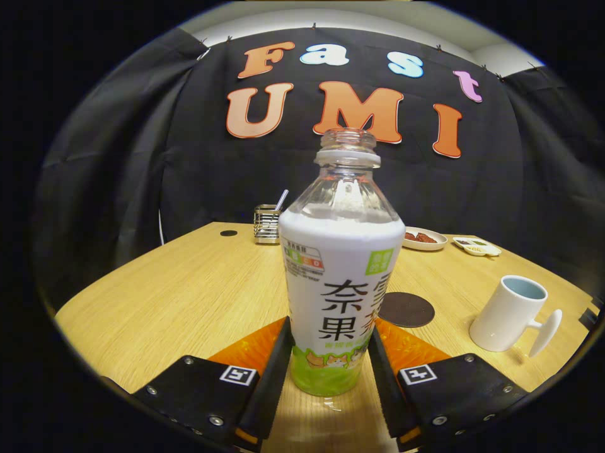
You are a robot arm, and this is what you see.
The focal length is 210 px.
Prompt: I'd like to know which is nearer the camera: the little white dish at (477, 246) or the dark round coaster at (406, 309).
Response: The dark round coaster.

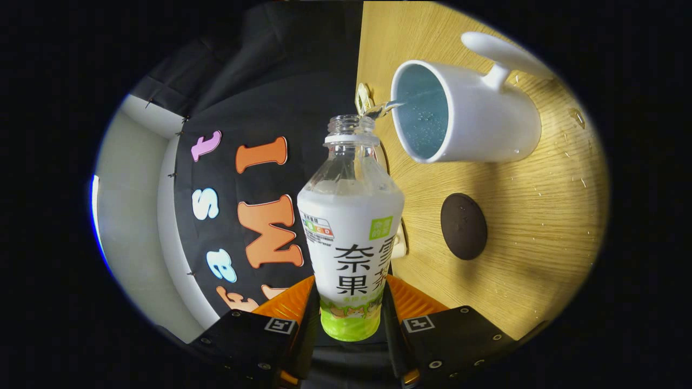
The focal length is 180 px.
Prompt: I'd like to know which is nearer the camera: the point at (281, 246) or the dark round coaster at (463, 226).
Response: The dark round coaster at (463, 226).

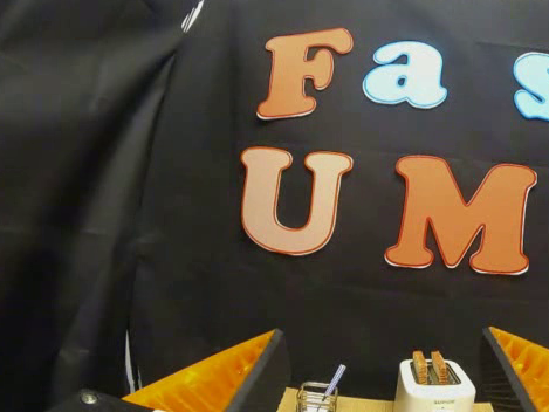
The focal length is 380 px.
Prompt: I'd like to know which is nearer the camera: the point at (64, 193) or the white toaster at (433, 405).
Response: The white toaster at (433, 405).

